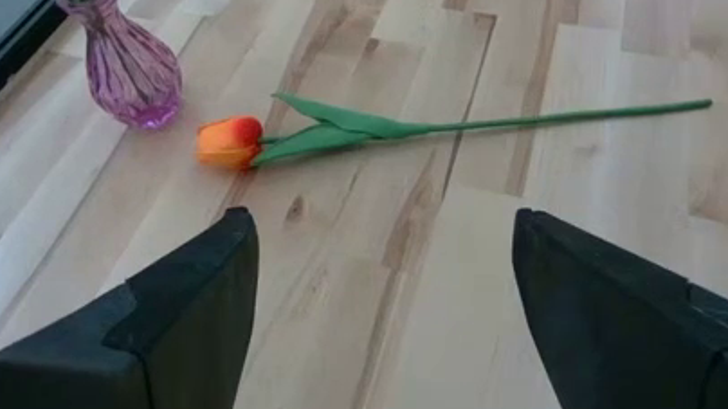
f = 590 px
Input: Tell me the distance from the viewpoint to the orange bud near 227,137.
Output: 36.7 centimetres
Input: Give your best guess for how wide the orange bud near 227,137 is.
Output: 4.0 centimetres
